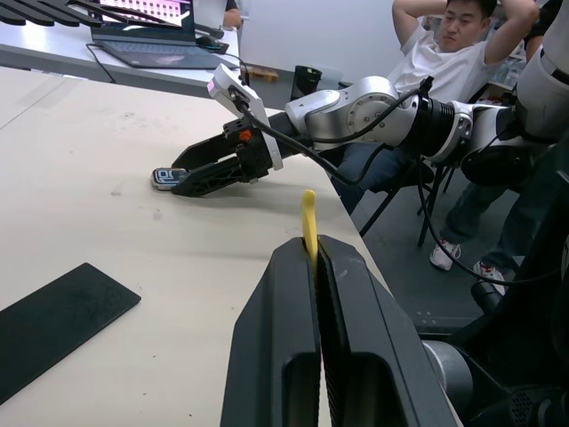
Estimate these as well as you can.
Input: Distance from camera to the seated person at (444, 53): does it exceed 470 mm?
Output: Yep.
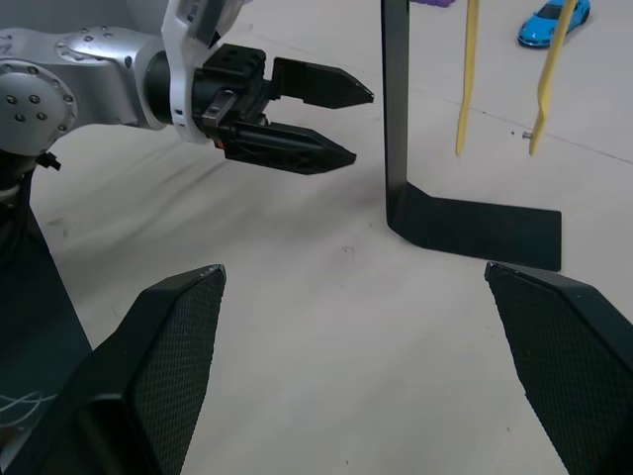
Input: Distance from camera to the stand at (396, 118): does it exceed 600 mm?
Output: Nope.
